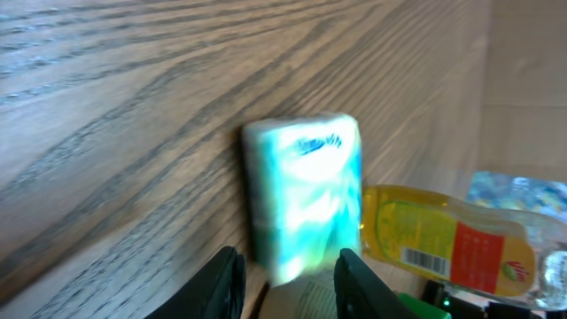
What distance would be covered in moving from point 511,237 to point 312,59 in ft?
0.512

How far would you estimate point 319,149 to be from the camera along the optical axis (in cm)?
13.6

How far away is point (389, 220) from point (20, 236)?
20.0 cm

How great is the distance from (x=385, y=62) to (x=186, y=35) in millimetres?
192

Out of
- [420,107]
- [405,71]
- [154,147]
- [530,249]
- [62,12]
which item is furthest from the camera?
[420,107]

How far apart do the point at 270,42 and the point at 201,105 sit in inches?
1.98

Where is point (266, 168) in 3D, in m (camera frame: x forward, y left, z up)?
(0.122, 0.008, -0.004)

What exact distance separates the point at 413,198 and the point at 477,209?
40 millimetres

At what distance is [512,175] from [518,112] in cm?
20.9

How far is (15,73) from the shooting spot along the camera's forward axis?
0.237 ft

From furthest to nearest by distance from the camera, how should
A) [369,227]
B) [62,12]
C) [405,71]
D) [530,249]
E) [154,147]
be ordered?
[405,71], [369,227], [530,249], [154,147], [62,12]

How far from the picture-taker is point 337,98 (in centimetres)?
19.4

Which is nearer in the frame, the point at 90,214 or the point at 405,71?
the point at 90,214

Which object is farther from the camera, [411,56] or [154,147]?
[411,56]

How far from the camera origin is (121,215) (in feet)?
0.317

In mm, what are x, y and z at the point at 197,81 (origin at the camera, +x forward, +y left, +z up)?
(112, 34, 31)

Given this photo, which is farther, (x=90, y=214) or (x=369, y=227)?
(x=369, y=227)

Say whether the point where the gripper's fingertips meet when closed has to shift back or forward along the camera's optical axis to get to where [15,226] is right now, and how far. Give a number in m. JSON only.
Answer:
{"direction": "back", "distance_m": 0.019}

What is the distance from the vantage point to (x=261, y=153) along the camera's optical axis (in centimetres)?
12.1

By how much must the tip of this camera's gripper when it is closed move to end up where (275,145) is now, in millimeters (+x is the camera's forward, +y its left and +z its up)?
(25, 2, 40)

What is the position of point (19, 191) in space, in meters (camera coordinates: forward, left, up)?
(0.076, 0.070, -0.008)

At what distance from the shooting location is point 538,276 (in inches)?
6.24

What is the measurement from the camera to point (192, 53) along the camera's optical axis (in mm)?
108

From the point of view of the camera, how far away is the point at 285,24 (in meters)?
0.145

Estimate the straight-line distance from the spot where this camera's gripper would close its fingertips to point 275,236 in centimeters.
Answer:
3.6

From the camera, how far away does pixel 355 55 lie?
8.05 inches

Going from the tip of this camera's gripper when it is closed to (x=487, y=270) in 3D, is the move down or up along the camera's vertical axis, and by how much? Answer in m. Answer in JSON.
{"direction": "down", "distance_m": 0.034}
